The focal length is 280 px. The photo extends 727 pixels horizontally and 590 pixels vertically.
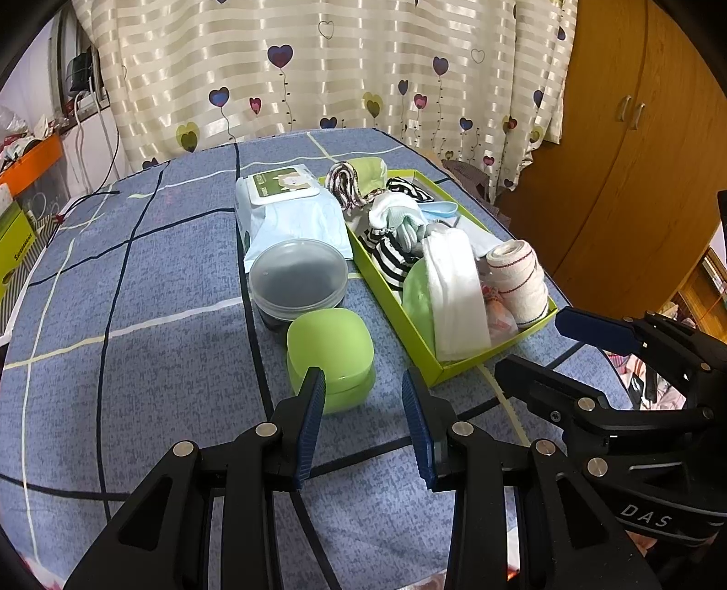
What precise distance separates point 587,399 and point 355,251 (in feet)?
0.738

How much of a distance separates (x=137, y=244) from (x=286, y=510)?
0.356 meters

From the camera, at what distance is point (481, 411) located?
0.188 metres

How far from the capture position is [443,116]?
757 mm

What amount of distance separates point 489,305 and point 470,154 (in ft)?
2.899

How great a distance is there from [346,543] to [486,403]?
0.145m

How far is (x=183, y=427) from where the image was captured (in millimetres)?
159

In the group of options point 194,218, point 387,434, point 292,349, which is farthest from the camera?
point 194,218

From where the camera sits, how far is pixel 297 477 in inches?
2.53

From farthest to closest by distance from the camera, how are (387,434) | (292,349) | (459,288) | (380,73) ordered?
(380,73) → (459,288) → (387,434) → (292,349)

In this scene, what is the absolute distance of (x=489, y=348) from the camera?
0.205 m

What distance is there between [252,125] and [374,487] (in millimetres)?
710

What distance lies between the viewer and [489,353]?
0.200 meters

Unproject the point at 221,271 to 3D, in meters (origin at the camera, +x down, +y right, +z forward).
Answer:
(-0.025, -0.145, 0.260)

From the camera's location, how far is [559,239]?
33.30 inches

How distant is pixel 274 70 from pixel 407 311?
26.16 inches

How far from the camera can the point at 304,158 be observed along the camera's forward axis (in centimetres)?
46.2

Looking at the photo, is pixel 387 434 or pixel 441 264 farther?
pixel 441 264

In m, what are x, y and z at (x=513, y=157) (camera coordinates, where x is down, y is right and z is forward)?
(-0.493, 0.534, 0.813)

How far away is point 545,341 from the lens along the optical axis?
0.240 meters

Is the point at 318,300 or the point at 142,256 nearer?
the point at 318,300

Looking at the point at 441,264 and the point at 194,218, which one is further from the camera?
the point at 194,218

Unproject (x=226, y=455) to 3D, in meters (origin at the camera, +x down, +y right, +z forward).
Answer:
(0.048, -0.041, 0.067)
